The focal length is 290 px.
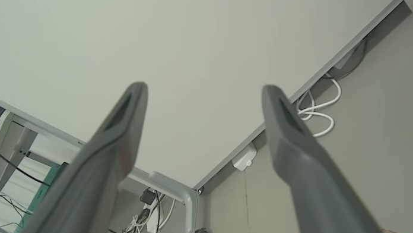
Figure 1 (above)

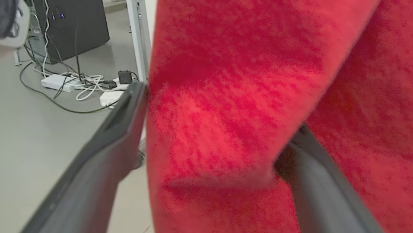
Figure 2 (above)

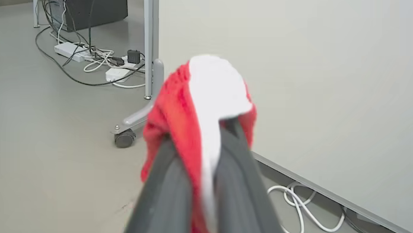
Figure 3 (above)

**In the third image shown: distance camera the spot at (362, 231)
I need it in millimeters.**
About 739mm

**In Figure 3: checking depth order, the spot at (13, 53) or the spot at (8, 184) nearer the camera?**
The spot at (8, 184)

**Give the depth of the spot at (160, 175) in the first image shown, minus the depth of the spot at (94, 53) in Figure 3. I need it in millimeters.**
-415mm

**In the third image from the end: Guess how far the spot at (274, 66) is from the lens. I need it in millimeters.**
About 785mm

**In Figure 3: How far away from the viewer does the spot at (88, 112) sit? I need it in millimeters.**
About 1090mm

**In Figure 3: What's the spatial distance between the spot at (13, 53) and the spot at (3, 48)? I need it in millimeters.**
About 106mm

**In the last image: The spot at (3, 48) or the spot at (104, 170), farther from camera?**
The spot at (3, 48)

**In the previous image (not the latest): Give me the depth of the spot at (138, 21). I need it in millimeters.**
About 1030mm

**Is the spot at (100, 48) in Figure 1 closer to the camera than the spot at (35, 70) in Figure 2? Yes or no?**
Yes

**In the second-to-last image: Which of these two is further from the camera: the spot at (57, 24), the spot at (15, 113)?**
The spot at (57, 24)

